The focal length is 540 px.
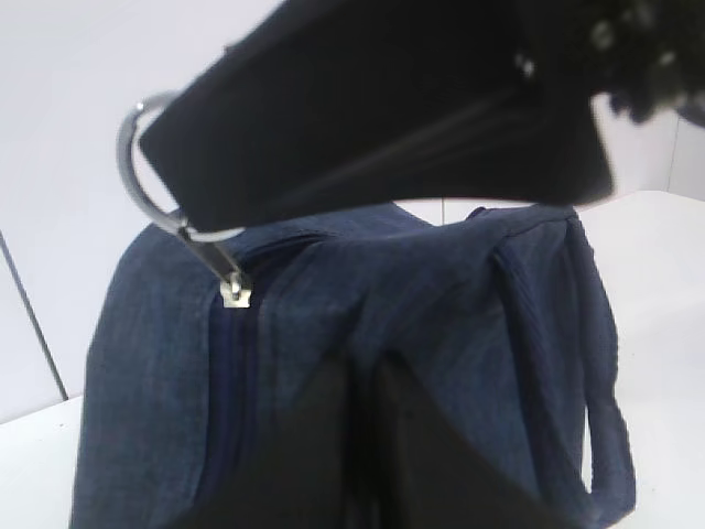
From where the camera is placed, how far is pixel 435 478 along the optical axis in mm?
72

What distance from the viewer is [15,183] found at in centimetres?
38.6

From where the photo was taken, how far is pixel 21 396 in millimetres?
436

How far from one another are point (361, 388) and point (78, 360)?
43.4 centimetres

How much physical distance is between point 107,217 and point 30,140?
0.251 feet

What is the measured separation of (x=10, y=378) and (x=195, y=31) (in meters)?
0.306

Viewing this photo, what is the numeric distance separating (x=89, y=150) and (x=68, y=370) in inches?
7.42

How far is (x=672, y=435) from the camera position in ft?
1.176

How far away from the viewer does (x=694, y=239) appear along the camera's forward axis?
24.01 inches

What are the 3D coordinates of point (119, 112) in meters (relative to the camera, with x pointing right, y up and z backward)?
(-0.173, 0.099, -0.406)

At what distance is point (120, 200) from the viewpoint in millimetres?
428

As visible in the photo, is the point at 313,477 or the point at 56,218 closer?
the point at 313,477

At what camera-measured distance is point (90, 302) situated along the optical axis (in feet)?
1.480

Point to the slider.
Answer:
(236, 292)

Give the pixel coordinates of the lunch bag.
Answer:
(462, 320)

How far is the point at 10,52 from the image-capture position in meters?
0.358

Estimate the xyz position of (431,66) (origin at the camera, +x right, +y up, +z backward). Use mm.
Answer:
(11, 25, -76)

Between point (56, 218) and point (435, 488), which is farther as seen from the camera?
point (56, 218)
